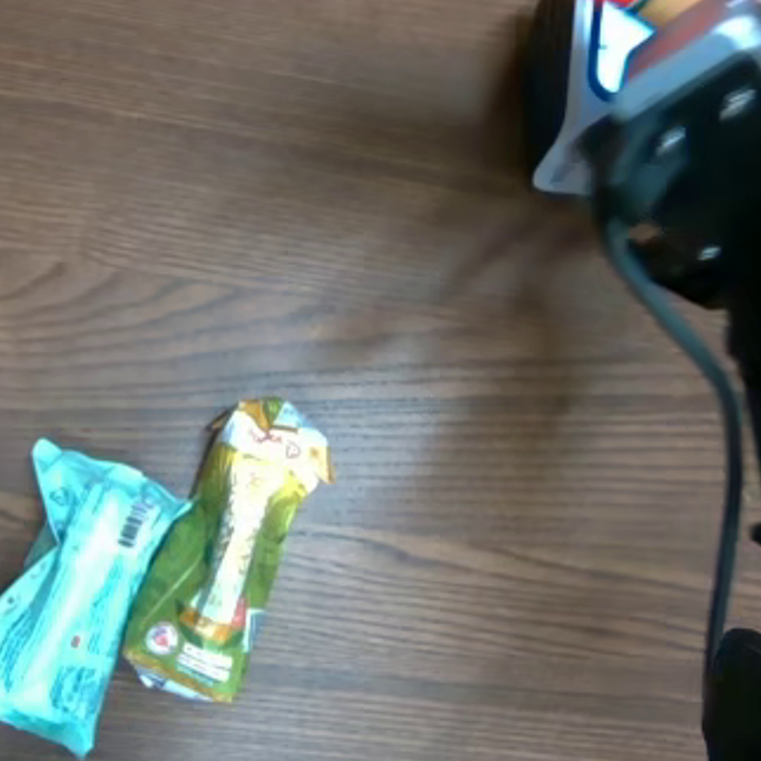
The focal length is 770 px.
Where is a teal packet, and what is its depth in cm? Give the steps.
Pixel: (22, 670)
Endpoints: (1, 720), (107, 462)
Apparent size = sqrt((107 - 1)^2 + (720 - 462)^2) = 279 px
True size: about 12.2 cm
Depth = focal length * true size / apparent size = 770 * 12.2 / 279 = 33.7 cm
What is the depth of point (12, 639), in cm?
33.8
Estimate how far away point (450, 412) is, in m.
0.42
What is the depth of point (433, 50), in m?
0.47
